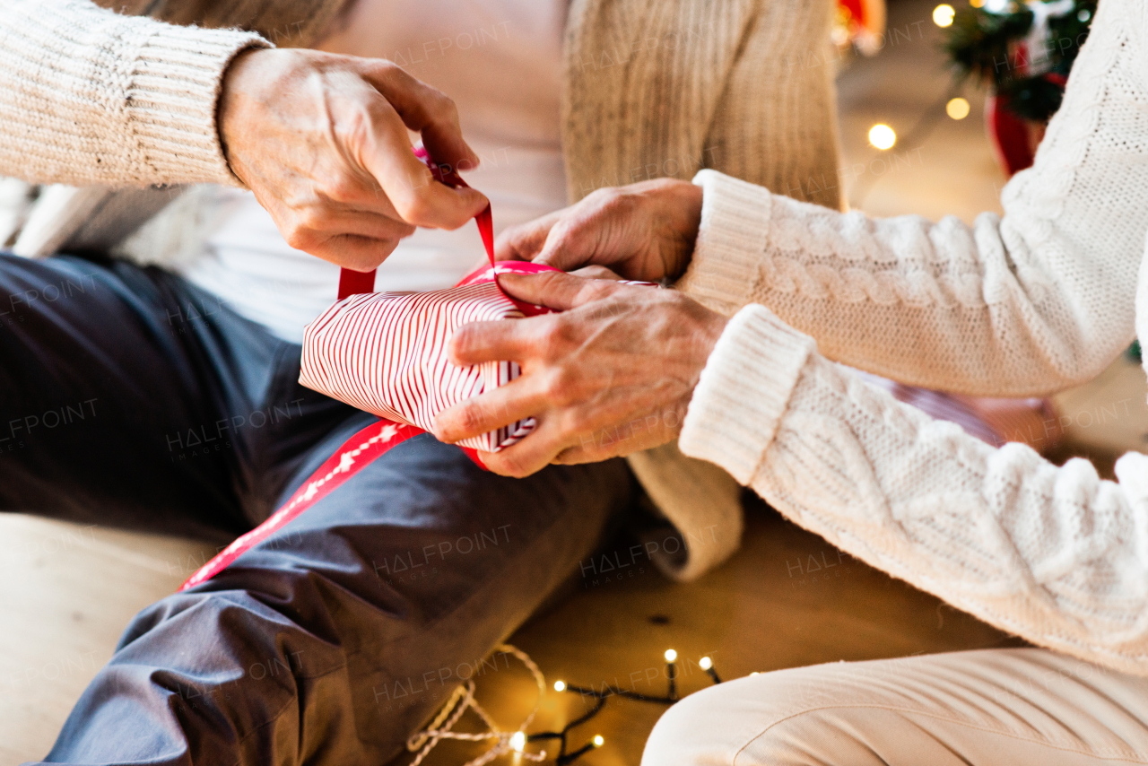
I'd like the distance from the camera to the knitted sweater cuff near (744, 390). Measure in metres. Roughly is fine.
Looks like 0.54 metres.
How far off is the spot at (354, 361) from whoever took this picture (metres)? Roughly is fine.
0.62 metres or so.
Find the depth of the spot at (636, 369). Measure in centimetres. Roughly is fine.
About 56 centimetres from the camera.
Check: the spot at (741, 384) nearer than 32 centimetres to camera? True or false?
False
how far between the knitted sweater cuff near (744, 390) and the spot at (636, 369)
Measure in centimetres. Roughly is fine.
Roughly 6 centimetres.
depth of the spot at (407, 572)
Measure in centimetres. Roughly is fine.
73 centimetres or so.
